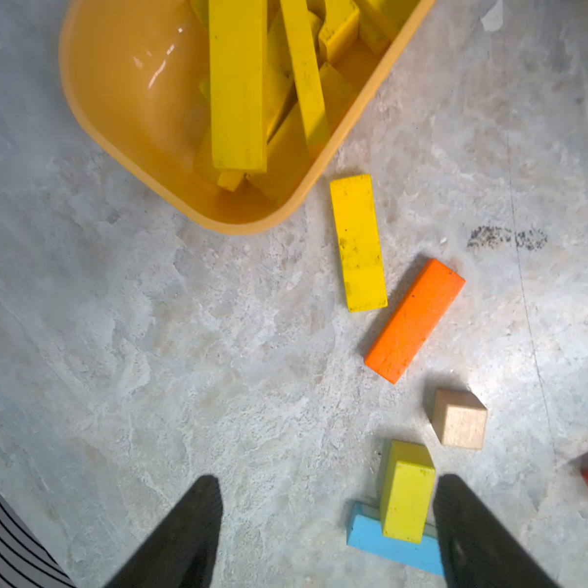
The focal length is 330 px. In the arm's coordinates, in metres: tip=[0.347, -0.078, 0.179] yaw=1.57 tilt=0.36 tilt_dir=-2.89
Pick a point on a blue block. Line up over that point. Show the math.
Blue block: at (419, 556)
Spot straight below the gripper: (347, 338)
Gap right in the picture ≈ 0.057 m
Gap up in the picture ≈ -0.160 m
Picture right, in the arm's axes = (cos(yaw), sin(yaw)) = (cos(1.57), sin(1.57)) = (0.001, 1.000)
Picture up, in the arm's axes = (-sin(yaw), cos(yaw)) = (-1.000, 0.001)
Move = gap right · picture right + gap up · picture up = 0.057 · (0.001, 1.000) + (-0.160) · (-1.000, 0.001) = (0.160, 0.057) m
Target = tip + move = (0.347, -0.078) + (0.160, 0.057) = (0.507, -0.021) m
Distance to move = √(0.160² + 0.057²) = 0.170 m
Lined up before the move (within 0.02 m)? 0.170 ≥ 0.02, so no
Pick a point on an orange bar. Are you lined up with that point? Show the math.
Orange bar: at (438, 284)
Spot straight below the gripper: (347, 338)
Gap right in the picture ≈ 0.065 m
Gap up in the picture ≈ 0.041 m
Picture right, in the arm's axes = (cos(yaw), sin(yaw)) = (cos(1.57), sin(1.57)) = (0.001, 1.000)
Picture up, in the arm's axes = (-sin(yaw), cos(yaw)) = (-1.000, 0.001)
Move = gap right · picture right + gap up · picture up = 0.065 · (0.001, 1.000) + 0.041 · (-1.000, 0.001) = (-0.041, 0.065) m
Target = tip + move = (0.347, -0.078) + (-0.041, 0.065) = (0.306, -0.013) m
Distance to move = √((-0.041)² + 0.065²) = 0.077 m
Lined up (within 0.02 m)? 0.077 ≥ 0.02, so no
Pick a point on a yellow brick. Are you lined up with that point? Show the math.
Yellow brick: at (409, 474)
Spot straight below the gripper: (347, 338)
Gap right in the picture ≈ 0.045 m
Gap up in the picture ≈ -0.086 m
Picture right, in the arm's axes = (cos(yaw), sin(yaw)) = (cos(1.57), sin(1.57)) = (0.001, 1.000)
Picture up, in the arm's axes = (-sin(yaw), cos(yaw)) = (-1.000, 0.001)
Move = gap right · picture right + gap up · picture up = 0.045 · (0.001, 1.000) + (-0.086) · (-1.000, 0.001) = (0.086, 0.045) m
Target = tip + move = (0.347, -0.078) + (0.086, 0.045) = (0.433, -0.033) m
Distance to move = √(0.086² + 0.045²) = 0.097 m
Lined up (within 0.02 m)? 0.097 ≥ 0.02, so no
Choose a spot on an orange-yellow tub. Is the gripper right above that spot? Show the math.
Orange-yellow tub: at (134, 45)
Spot straight below the gripper: (347, 338)
Gap right in the picture ≈ -0.140 m
Gap up in the picture ≈ 0.192 m
Picture right, in the arm's axes = (cos(yaw), sin(yaw)) = (cos(1.57), sin(1.57)) = (0.001, 1.000)
Picture up, in the arm's axes = (-sin(yaw), cos(yaw)) = (-1.000, 0.001)
Move = gap right · picture right + gap up · picture up = -0.140 · (0.001, 1.000) + 0.192 · (-1.000, 0.001) = (-0.192, -0.140) m
Target = tip + move = (0.347, -0.078) + (-0.192, -0.140) = (0.155, -0.218) m
Distance to move = √((-0.192)² + (-0.140)²) = 0.238 m
Lined up (within 0.02 m)? 0.238 ≥ 0.02, so no
